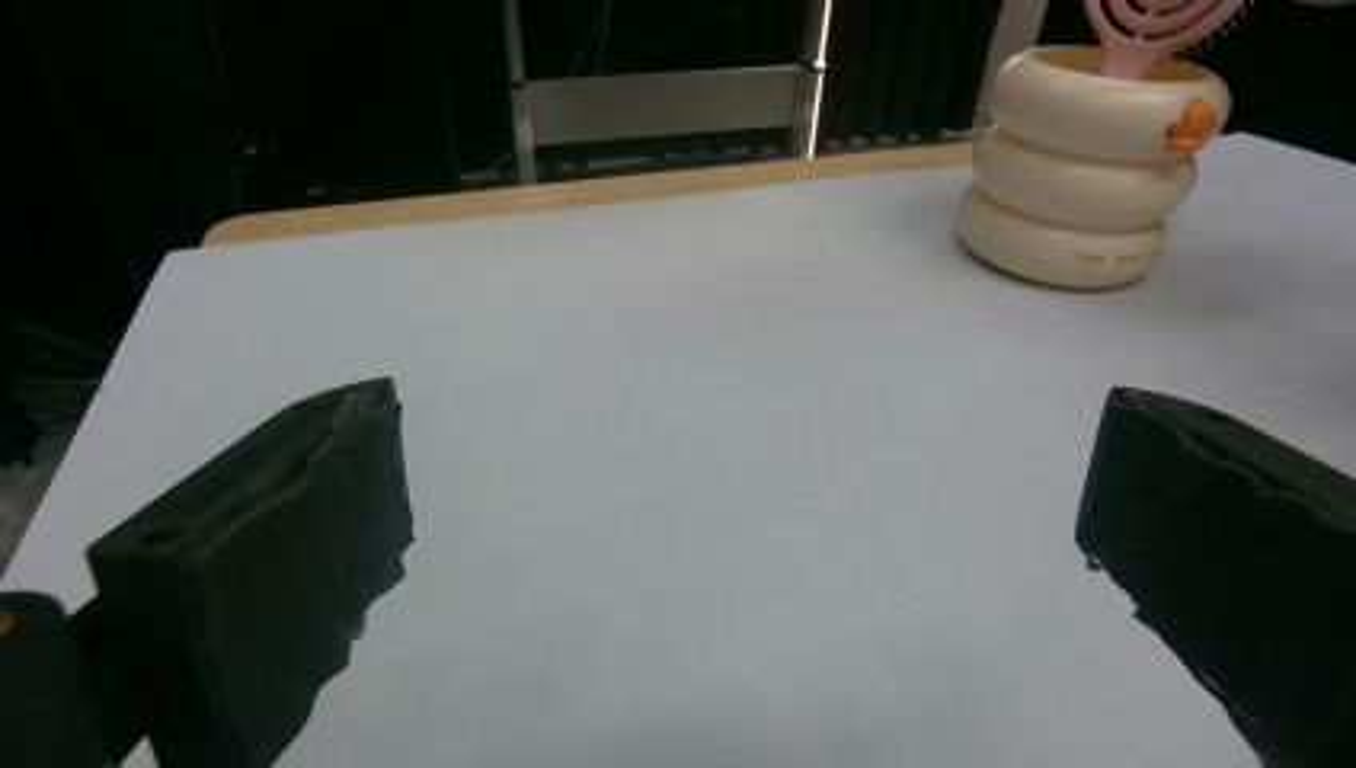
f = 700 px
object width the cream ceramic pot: 95 millimeters.
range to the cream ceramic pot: 317 millimeters.
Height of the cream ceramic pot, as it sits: 97 millimeters.
